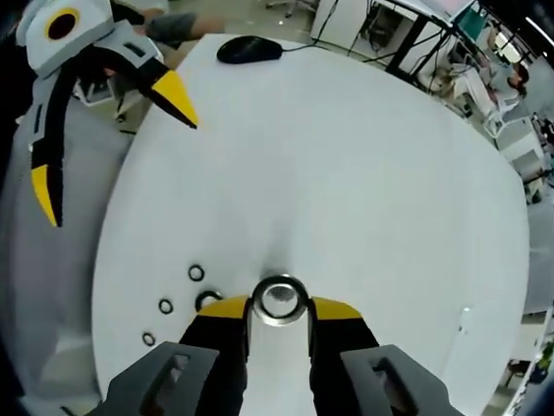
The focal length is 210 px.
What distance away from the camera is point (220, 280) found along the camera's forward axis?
0.199 meters

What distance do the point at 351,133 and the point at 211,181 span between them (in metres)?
0.192

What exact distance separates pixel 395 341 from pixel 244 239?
0.238 m

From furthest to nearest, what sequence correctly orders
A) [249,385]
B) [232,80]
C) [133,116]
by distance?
[133,116], [232,80], [249,385]

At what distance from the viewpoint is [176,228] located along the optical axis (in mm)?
206

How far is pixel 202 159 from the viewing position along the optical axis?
228 millimetres

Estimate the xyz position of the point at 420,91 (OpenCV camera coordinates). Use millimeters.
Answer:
(314, -249, 319)

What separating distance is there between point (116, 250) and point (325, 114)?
12.69 inches

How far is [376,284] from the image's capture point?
21.5 centimetres

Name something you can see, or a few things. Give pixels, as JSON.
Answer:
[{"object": "large shiny steel ring washer", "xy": [281, 300]}]

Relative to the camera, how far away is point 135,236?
19.8 centimetres

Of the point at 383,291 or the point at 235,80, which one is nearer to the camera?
the point at 383,291

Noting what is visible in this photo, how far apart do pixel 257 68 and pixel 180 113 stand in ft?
0.717

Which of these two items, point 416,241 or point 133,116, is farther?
point 133,116

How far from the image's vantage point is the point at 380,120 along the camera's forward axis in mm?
275

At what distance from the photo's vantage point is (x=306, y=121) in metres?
0.256

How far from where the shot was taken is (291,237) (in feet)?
0.716

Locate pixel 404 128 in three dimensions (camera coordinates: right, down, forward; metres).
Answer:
(0.210, -0.130, 0.279)
